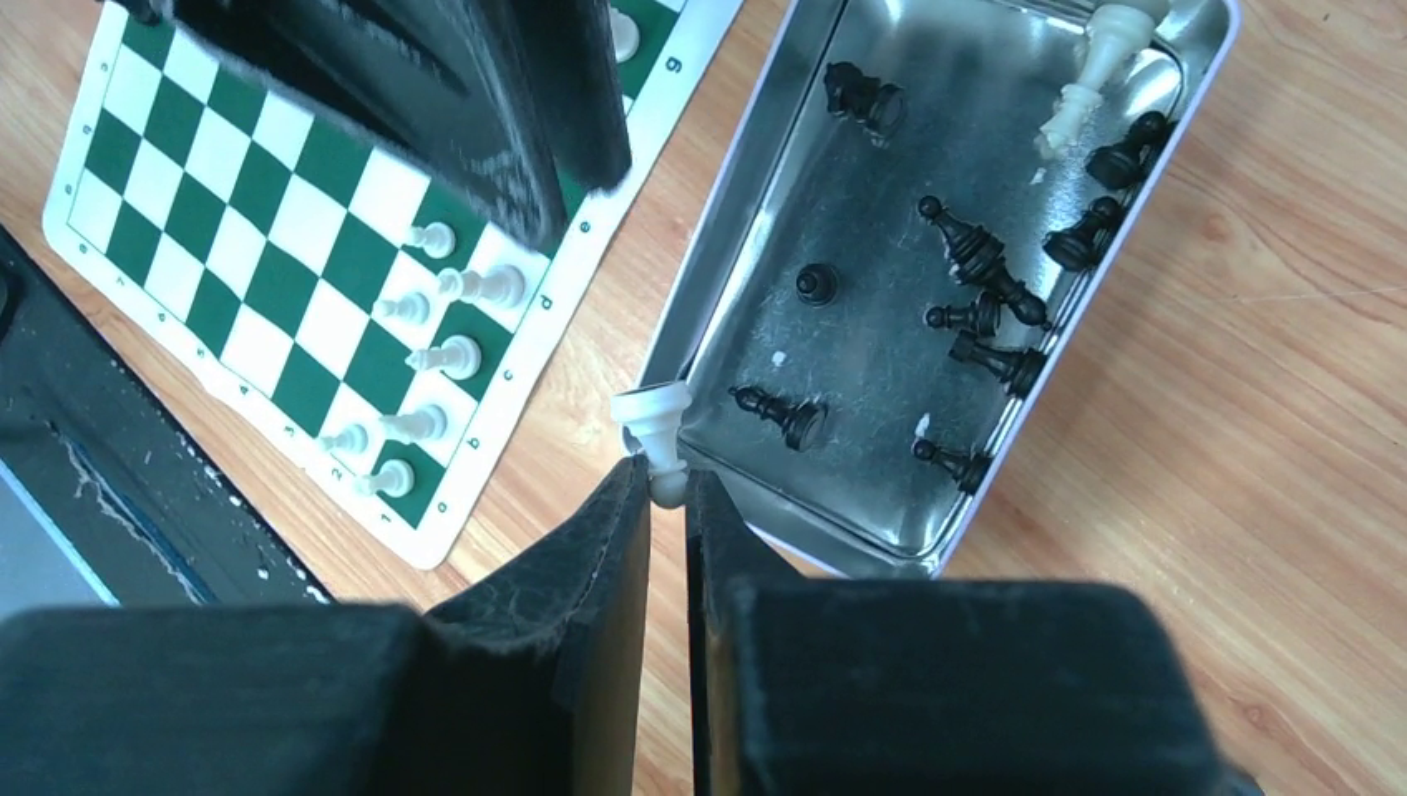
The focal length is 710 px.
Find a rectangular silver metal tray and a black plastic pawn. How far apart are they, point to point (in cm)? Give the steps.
Rectangular silver metal tray: pixel (818, 191), depth ≈ 26.3 cm
Black plastic pawn: pixel (798, 418), depth ≈ 27.1 cm
Offset in the image plane ≈ 8.5 cm
Depth offset = 27.1 − 26.3 = 0.8 cm
Total distance = √(offset in the image plane² + depth offset²) = √(8.5² + 0.8²) = 8.5 cm
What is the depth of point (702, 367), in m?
0.284
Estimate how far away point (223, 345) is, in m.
0.377
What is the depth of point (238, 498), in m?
0.389
